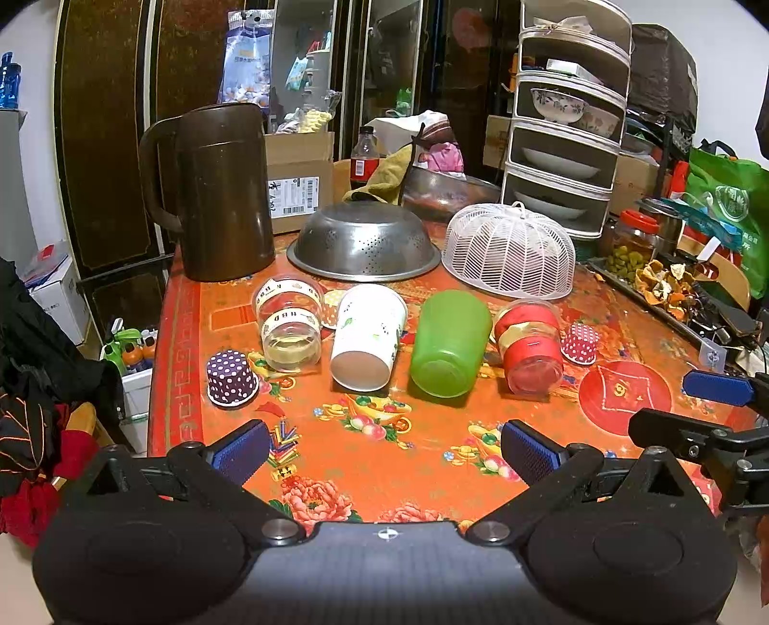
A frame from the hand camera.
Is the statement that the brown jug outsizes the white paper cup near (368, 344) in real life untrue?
No.

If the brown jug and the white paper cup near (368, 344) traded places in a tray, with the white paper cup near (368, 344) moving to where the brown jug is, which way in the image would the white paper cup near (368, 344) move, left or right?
Left.

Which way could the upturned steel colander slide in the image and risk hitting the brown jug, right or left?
Left.

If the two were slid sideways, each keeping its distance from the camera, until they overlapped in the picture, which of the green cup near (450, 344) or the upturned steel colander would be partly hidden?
The upturned steel colander.

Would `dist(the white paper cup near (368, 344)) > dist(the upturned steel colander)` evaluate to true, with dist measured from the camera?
No.

